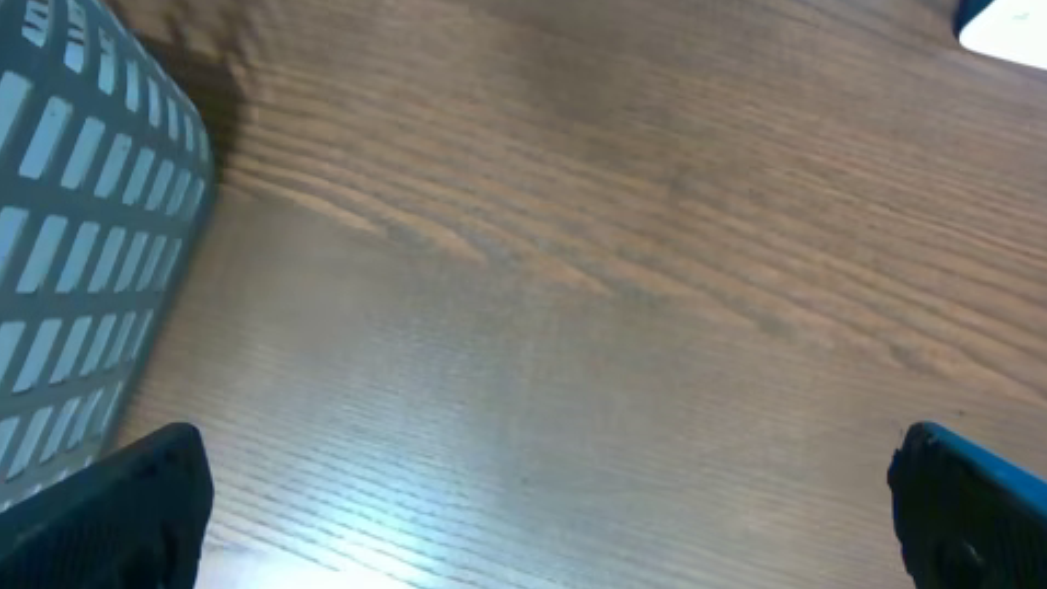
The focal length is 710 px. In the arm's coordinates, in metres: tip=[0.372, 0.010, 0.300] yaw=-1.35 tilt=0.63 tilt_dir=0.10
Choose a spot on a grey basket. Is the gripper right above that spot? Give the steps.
Grey basket: pixel (25, 160)
Where the gripper would land: (492, 366)
Error right in the picture ≈ -0.142 m
Error up in the picture ≈ 0.067 m
Picture right, in the arm's axes = (cos(yaw), sin(yaw)) = (cos(-1.35), sin(-1.35)) = (0.219, -0.976)
Picture up, in the arm's axes = (-sin(yaw), cos(yaw)) = (0.976, 0.219)
Move = error right * picture right + error up * picture up = -0.142 * (0.219, -0.976) + 0.067 * (0.976, 0.219) = (0.034, 0.153) m
Goal = tip + move = (0.372, 0.010) + (0.034, 0.153) = (0.406, 0.163) m
Distance to move = sqrt(0.034^2 + 0.153^2) = 0.157 m
Lined up (within 0.02 m)? 0.157 >= 0.02, so no
